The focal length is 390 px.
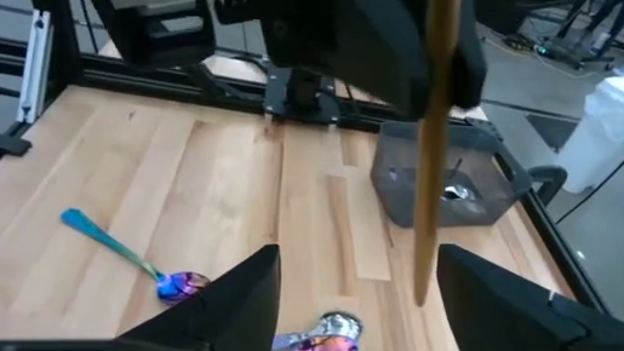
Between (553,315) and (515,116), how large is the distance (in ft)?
10.259

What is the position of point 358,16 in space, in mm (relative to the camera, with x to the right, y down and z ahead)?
(11, -37, 94)

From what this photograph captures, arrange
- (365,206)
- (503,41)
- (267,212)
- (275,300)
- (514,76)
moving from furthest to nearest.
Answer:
(503,41) → (514,76) → (365,206) → (267,212) → (275,300)

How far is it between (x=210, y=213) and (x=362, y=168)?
0.242 m

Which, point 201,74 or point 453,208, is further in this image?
point 201,74

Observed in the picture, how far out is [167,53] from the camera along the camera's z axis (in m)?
0.158

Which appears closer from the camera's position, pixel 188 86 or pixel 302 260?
pixel 302 260

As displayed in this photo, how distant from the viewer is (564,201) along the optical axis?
2.103 meters

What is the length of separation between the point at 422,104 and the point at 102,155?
1.687ft

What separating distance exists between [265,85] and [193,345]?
65.6 centimetres

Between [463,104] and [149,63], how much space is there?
0.408 ft

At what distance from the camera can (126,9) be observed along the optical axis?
0.148 m

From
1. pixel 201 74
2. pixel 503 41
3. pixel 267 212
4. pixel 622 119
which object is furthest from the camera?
pixel 503 41

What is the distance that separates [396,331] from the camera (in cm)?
40.0

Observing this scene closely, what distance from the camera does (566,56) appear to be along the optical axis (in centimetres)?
393.1

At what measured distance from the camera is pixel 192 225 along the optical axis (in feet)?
1.486

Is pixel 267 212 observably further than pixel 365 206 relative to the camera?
No

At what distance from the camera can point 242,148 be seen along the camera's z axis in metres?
0.576

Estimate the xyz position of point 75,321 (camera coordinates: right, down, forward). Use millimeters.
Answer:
(-208, 129, 347)

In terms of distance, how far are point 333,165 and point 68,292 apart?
0.363m

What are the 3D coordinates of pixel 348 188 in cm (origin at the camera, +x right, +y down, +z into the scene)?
(5.2, 1.8, 55.8)

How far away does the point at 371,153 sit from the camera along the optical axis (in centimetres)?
63.5

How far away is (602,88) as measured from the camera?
1.956 metres
